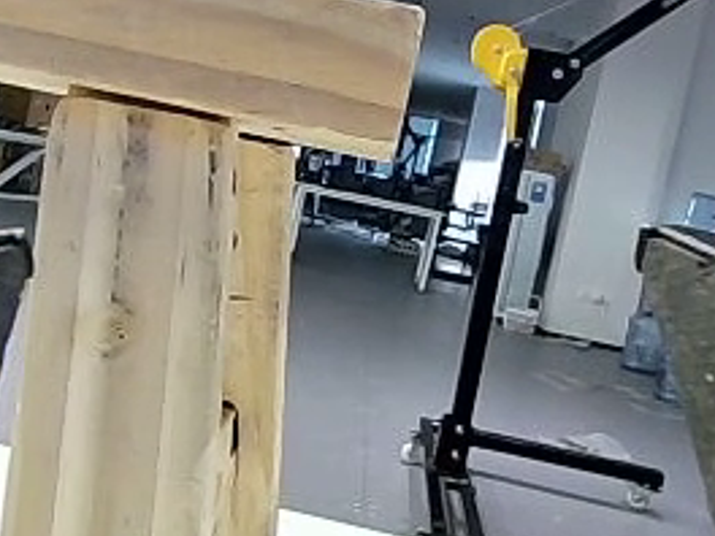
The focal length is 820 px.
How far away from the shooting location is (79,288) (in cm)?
14.7

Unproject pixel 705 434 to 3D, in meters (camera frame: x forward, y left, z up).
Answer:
(0.087, -0.035, -0.017)

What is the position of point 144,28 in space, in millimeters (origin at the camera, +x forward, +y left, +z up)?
(142, 38, 43)

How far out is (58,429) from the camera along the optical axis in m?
0.146

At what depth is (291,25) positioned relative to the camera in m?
0.142

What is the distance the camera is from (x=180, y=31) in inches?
5.57

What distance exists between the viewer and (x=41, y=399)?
0.480ft

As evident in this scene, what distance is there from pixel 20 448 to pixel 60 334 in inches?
0.83

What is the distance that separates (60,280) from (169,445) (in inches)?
1.41

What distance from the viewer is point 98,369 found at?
0.147 meters

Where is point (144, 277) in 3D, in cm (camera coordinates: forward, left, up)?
(14.8, 3.9, -0.2)

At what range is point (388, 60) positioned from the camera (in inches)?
5.61

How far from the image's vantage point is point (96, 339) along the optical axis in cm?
14.7

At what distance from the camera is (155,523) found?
14.8 centimetres
